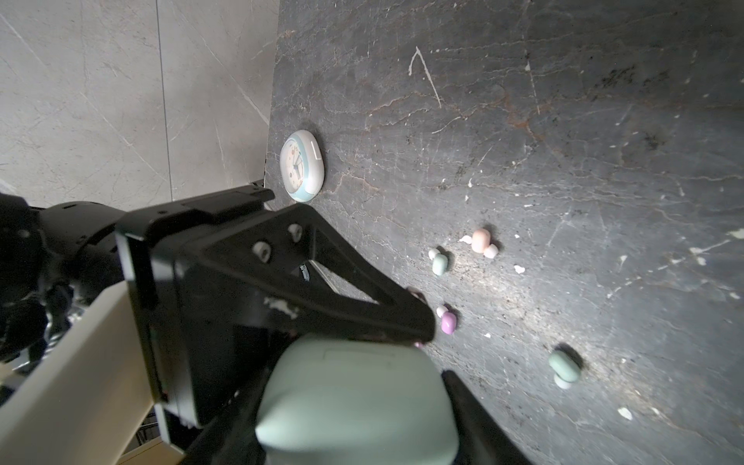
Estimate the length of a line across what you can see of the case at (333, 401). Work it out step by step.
Physical span ≈ 5.6 cm
Edges: (261, 401), (450, 401)
Apparent span = 450 − 261 = 189 px
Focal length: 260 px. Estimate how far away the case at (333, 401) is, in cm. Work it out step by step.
Depth = focal length × physical span ÷ apparent span = 260 × 5.6 ÷ 189 = 7.7 cm
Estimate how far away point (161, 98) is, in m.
0.50
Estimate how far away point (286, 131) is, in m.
0.51
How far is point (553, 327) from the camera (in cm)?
21.5
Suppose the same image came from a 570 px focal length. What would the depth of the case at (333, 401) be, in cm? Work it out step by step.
Depth = focal length × physical span ÷ apparent span = 570 × 5.6 ÷ 189 = 16.9 cm
